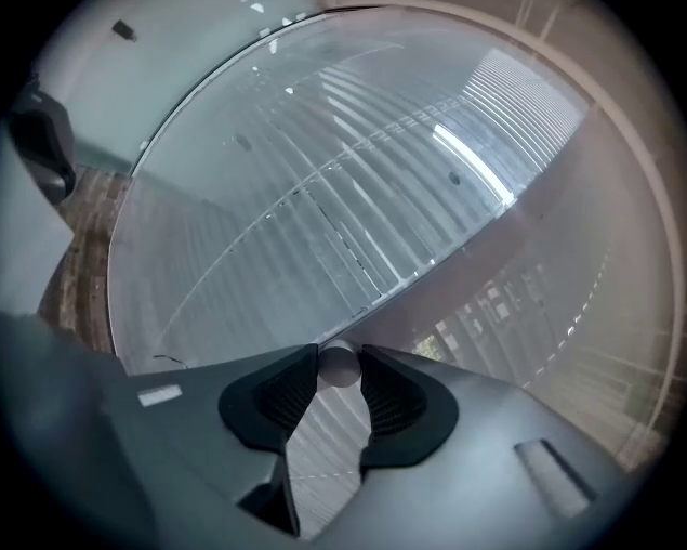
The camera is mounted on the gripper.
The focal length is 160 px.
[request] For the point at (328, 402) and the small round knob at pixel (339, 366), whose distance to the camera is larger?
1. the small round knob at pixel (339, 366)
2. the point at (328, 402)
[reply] 2
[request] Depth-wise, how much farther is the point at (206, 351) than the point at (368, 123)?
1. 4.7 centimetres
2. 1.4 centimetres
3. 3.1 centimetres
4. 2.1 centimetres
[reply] 3
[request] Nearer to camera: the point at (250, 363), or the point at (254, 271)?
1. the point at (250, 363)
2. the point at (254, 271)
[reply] 1
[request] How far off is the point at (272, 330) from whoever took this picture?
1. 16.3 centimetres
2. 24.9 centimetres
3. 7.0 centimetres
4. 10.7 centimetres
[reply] 1
